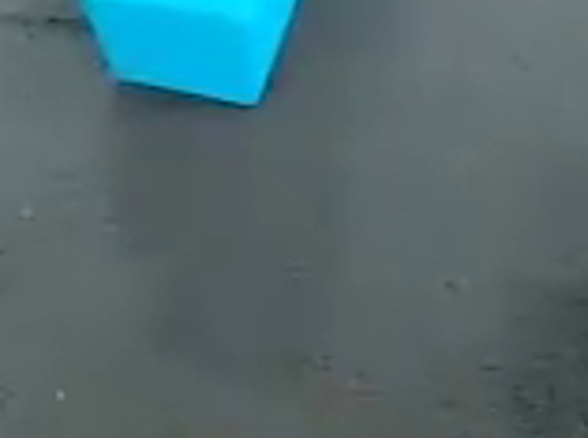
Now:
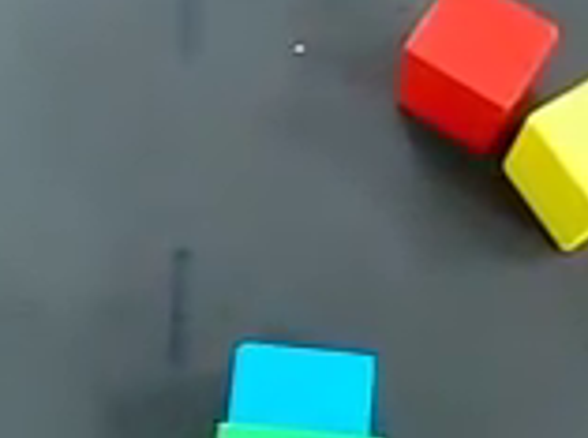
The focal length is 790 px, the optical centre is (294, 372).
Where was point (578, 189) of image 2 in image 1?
out of view
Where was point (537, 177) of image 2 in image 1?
out of view
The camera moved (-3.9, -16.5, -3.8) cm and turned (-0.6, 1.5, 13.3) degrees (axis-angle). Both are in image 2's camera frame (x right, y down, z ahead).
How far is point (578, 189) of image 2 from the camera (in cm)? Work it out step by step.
In image 1: out of view, so can't triangulate
Estimated depth ≈ 17.5 cm
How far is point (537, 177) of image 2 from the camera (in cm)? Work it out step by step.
In image 1: out of view, so can't triangulate
Estimated depth ≈ 18.9 cm
